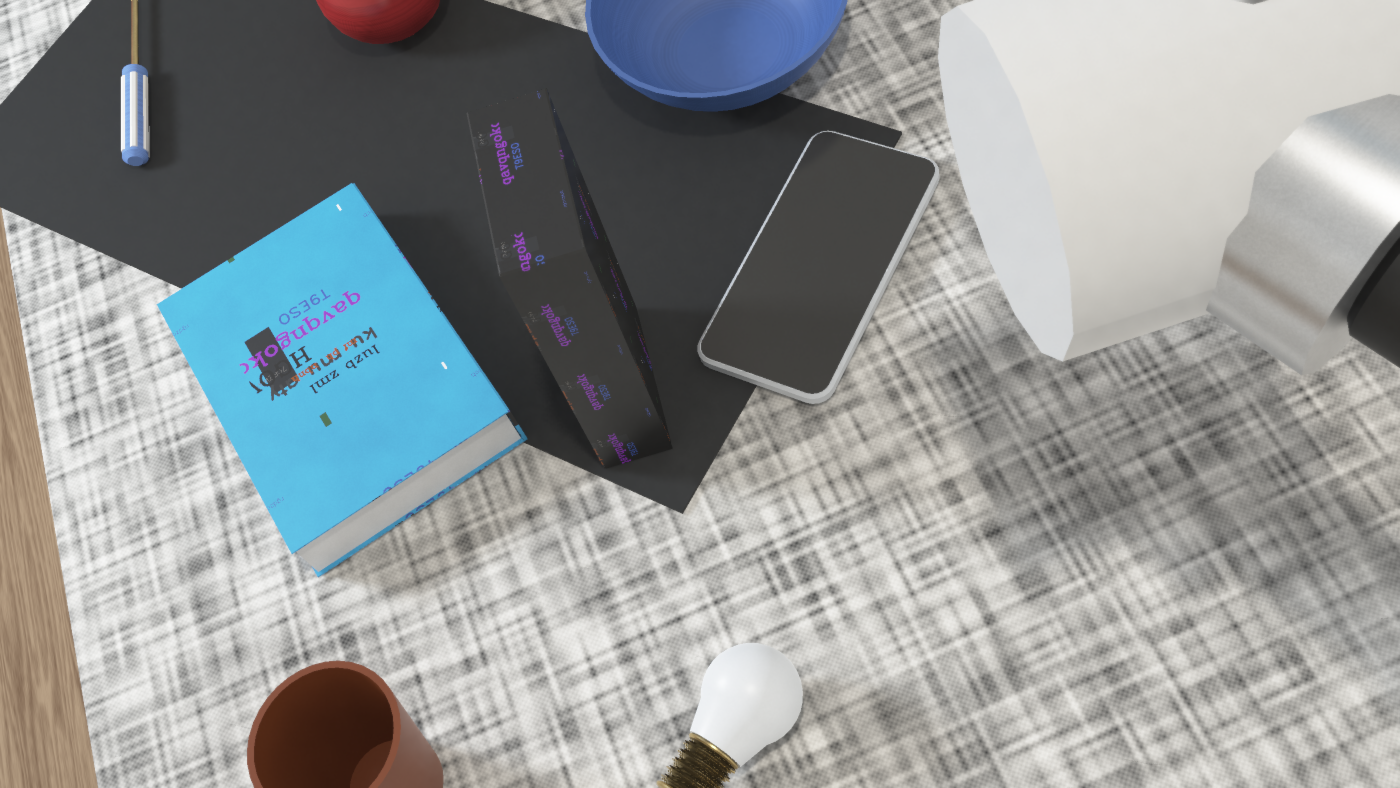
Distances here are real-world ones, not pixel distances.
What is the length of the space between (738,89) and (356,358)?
238 millimetres

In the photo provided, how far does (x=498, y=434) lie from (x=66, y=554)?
0.237 m

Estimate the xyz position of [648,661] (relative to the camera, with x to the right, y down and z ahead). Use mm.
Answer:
(-23, 122, 658)

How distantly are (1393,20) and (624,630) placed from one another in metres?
0.417

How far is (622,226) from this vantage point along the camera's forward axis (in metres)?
0.774

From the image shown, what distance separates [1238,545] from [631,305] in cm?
30.3

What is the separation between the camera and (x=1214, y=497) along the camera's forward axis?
0.647m

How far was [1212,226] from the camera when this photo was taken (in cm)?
38.4

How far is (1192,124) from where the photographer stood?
376 millimetres

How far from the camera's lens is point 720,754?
23.58 inches

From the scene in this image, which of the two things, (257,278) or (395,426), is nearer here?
(395,426)

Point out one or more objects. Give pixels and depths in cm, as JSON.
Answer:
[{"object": "screwdriver", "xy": [135, 102], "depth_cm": 86.3}, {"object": "book", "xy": [338, 379], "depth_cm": 72.1}]

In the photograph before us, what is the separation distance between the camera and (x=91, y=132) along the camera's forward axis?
2.884 ft

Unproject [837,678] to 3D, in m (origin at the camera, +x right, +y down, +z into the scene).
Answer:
(0.061, 0.126, 0.638)

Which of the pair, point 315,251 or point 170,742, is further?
point 315,251

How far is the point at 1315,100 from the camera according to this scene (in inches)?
14.76

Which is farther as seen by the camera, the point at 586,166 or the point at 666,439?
the point at 586,166

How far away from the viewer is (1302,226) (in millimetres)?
375
